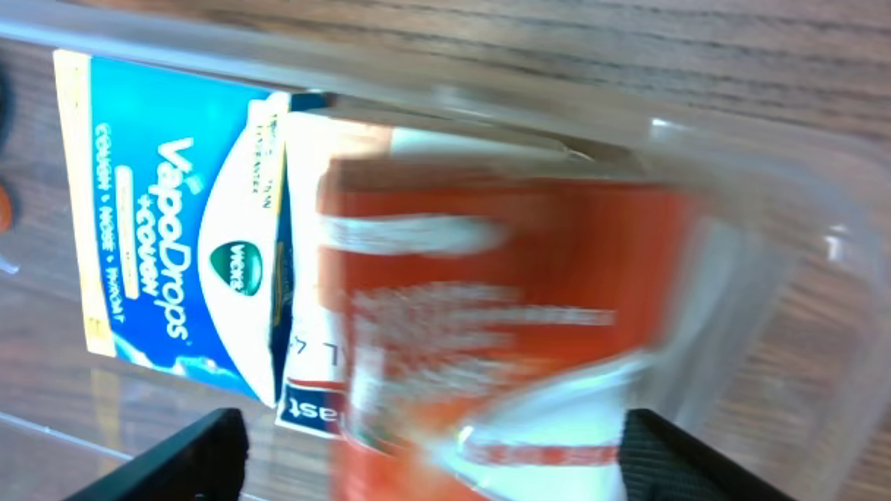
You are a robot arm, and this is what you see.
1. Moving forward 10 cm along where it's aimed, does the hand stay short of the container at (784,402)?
no
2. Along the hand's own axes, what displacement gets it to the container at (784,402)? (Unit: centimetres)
12.8 cm right, 4.5 cm down and 6.2 cm forward
